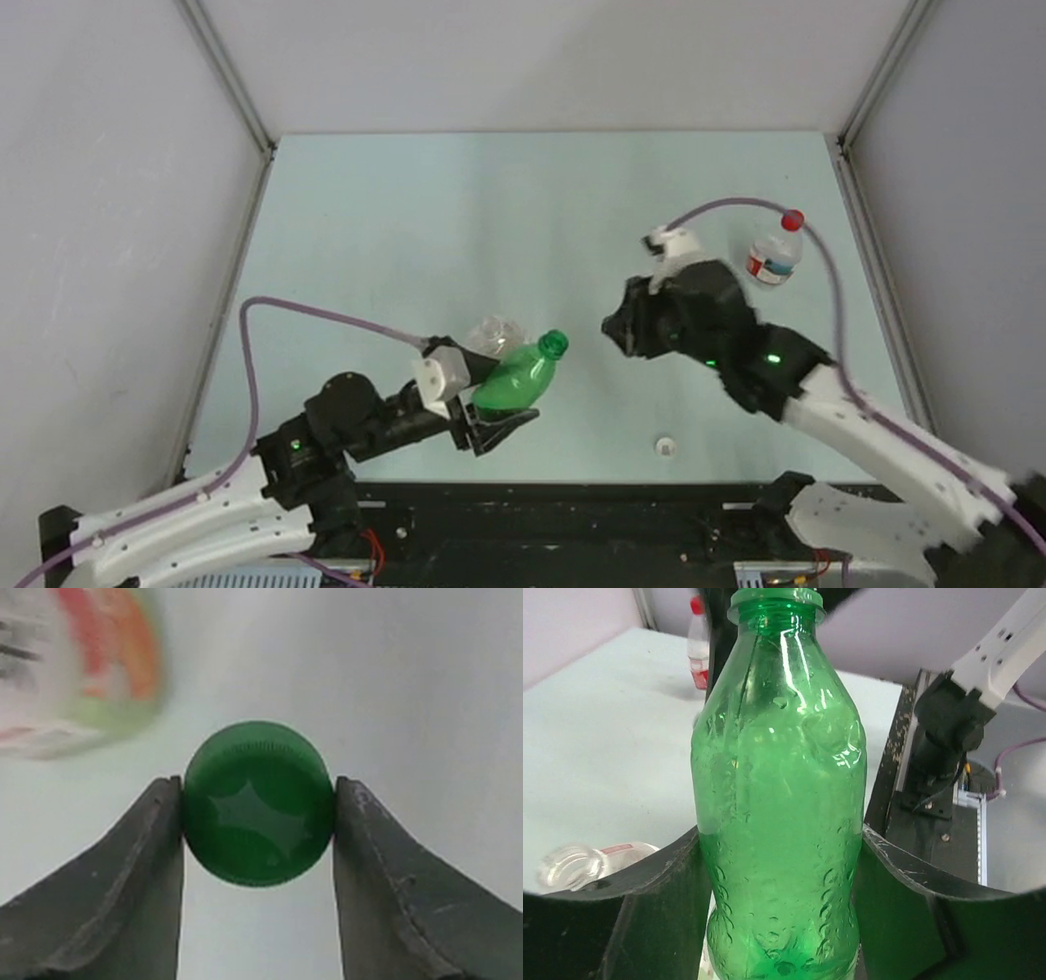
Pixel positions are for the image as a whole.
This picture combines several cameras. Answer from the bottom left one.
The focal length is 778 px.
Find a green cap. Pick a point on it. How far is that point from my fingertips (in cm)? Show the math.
Where the fingertips would meet: pixel (260, 792), depth ≈ 14.9 cm
Green cap: pixel (258, 802), depth ≈ 13.9 cm
Ahead = object depth - fingertip depth = 13.9 - 14.9 = -1.0 cm
Right of the fingertips ≈ 0.0 cm
Down from the fingertips ≈ 0.1 cm
Straight-line distance = √(ahead² + right² + down²) = √((-1.0)² + 0.0² + 0.1²) = 1.0 cm
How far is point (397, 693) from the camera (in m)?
0.327
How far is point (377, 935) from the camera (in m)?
0.097
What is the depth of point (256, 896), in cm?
33.8
